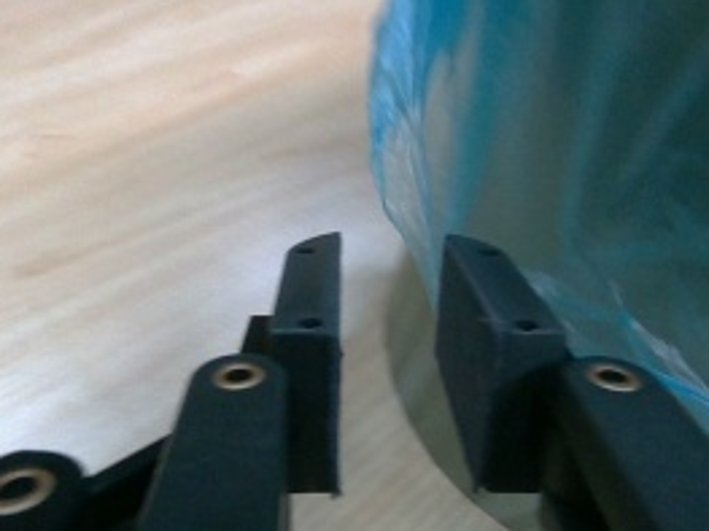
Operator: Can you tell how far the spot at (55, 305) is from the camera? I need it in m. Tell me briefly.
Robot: It's about 0.216 metres away.
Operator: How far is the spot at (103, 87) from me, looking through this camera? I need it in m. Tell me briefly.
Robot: I'd say 0.283 metres.
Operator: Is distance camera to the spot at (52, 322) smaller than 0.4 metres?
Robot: Yes
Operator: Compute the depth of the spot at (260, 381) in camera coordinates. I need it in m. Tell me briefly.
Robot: It's roughly 0.071 metres from the lens.
